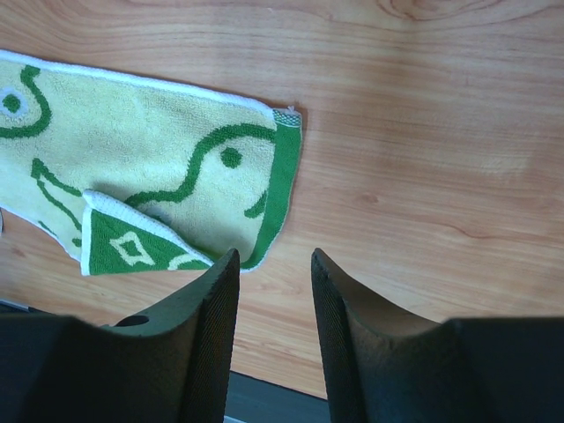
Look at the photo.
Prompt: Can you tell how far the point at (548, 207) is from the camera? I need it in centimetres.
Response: 16.6

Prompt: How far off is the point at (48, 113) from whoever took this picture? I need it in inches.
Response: 8.7

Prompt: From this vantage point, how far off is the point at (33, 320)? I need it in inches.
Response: 1.3

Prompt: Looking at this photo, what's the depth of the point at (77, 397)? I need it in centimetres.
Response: 3.5

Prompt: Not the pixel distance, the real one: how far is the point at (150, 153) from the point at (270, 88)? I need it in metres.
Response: 0.090

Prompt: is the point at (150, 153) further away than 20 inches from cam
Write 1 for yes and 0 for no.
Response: 0

